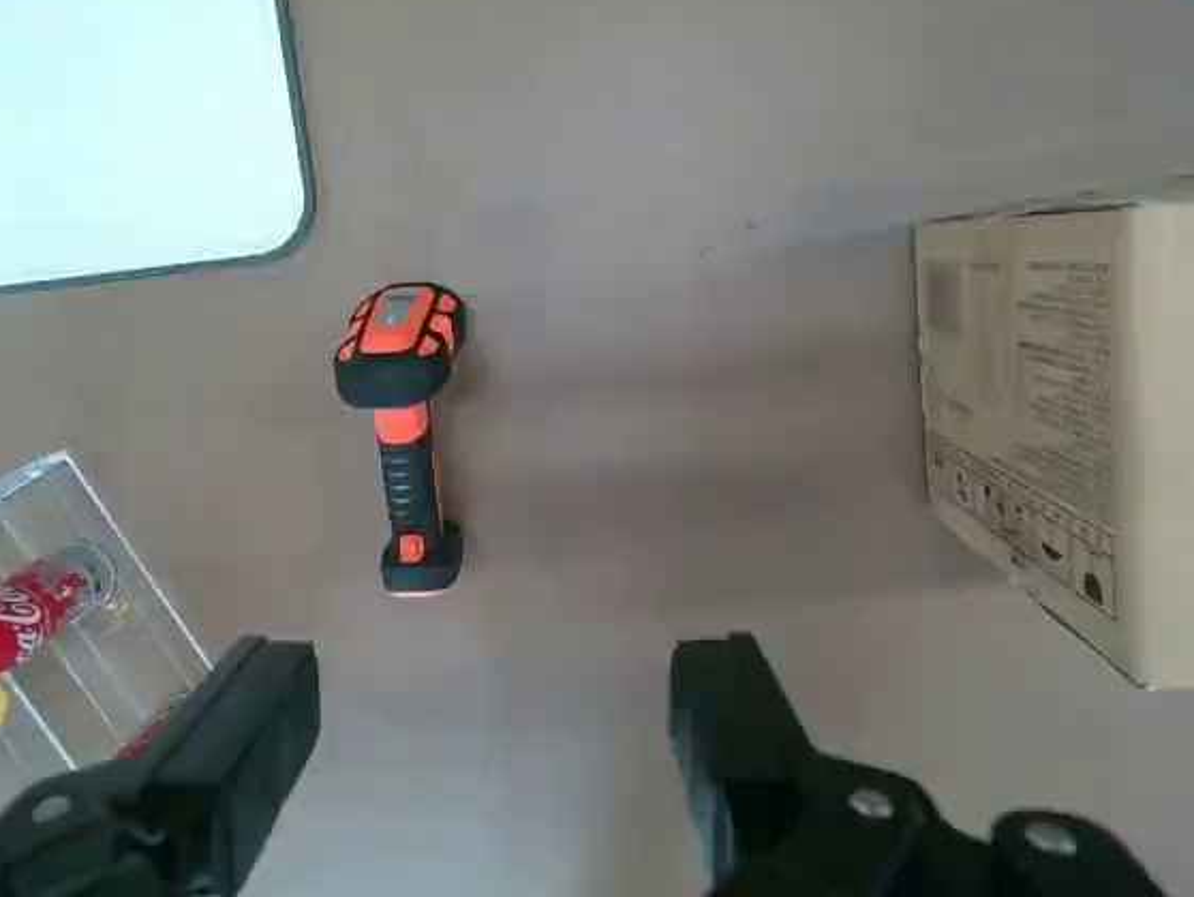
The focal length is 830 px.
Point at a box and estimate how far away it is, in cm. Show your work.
Pixel: (1070, 317)
Edge pixels: (1073, 202), (1073, 630)
Apparent span = 630 - 202 = 428 px
True span: about 19.8 cm
Depth = focal length * true span / apparent span = 830 * 19.8 / 428 = 38.4 cm
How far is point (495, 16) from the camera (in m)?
0.533
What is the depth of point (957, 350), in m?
0.487
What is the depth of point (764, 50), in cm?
52.7
